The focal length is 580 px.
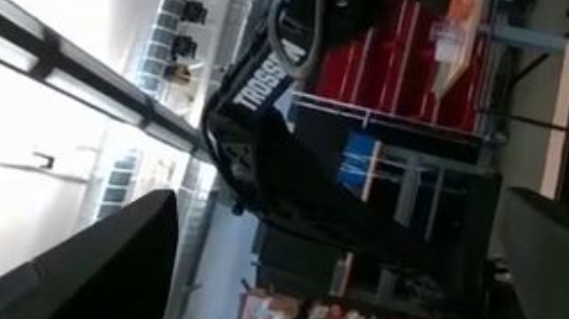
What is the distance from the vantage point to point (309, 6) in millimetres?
359

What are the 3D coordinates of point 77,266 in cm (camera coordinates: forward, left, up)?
(7.4, 2.6, -1.3)

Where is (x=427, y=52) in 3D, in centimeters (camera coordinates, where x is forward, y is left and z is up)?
(434.4, -108.6, 81.7)

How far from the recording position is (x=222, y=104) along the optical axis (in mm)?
480

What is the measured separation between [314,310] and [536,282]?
3.132 m

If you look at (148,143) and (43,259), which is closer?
(43,259)

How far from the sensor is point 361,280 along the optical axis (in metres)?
4.113

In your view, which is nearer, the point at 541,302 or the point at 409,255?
the point at 541,302

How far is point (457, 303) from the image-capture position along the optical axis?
0.637 metres

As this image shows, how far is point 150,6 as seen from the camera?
4187 mm

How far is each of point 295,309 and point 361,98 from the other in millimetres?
1863

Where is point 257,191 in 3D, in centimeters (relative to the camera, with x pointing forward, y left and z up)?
(53.3, 2.5, -2.9)

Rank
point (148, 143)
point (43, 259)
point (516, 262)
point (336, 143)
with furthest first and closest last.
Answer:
point (336, 143) > point (148, 143) > point (516, 262) > point (43, 259)

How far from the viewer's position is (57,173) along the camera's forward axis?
3.818 metres

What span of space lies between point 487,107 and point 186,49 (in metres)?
2.357

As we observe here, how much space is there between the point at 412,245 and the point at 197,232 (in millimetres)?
4415

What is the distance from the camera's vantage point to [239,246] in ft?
16.373

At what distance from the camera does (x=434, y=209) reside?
13.332 ft

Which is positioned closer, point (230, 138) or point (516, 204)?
point (516, 204)

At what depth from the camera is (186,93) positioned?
4761 millimetres

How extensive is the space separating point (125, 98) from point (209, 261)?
2.401m

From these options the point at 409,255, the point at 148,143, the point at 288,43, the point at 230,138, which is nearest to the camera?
the point at 288,43

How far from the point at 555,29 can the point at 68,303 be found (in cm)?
380.6
